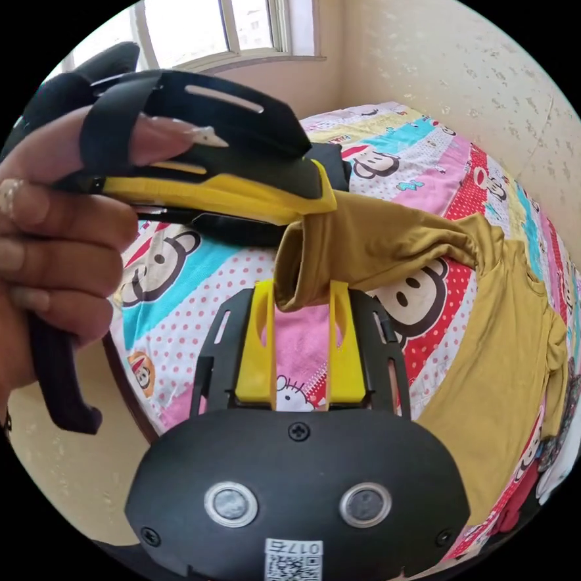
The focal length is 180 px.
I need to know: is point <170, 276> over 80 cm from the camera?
No

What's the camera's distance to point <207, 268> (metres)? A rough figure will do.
0.38 m

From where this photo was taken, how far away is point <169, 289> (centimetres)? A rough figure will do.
37 cm

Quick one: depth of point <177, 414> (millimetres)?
256 mm

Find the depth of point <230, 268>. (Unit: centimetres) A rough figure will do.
38 cm

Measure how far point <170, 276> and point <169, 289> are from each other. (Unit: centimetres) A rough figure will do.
3 cm

